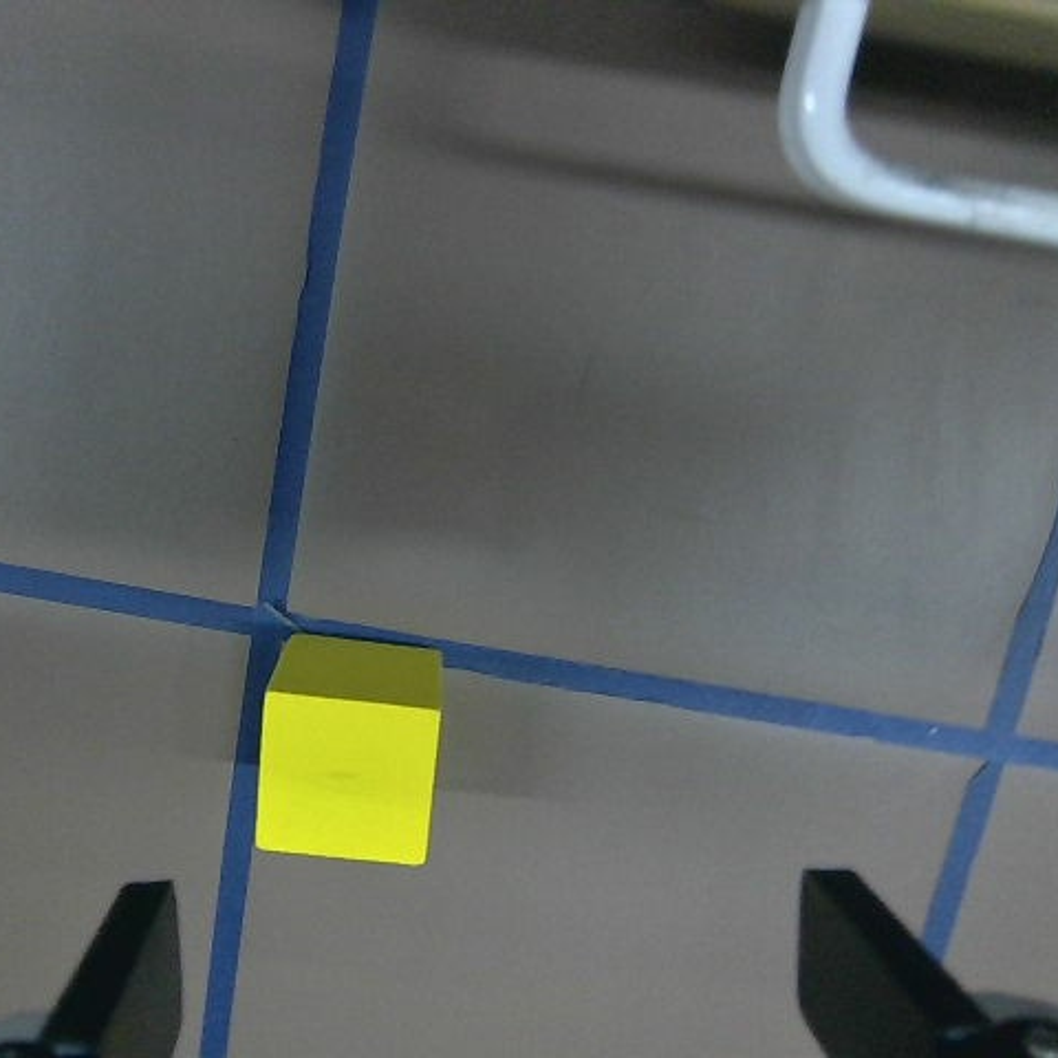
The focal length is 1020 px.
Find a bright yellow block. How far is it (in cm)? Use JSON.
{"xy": [344, 761], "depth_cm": 29.4}
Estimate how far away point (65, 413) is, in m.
0.309
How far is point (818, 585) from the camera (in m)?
0.310
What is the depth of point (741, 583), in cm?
31.0
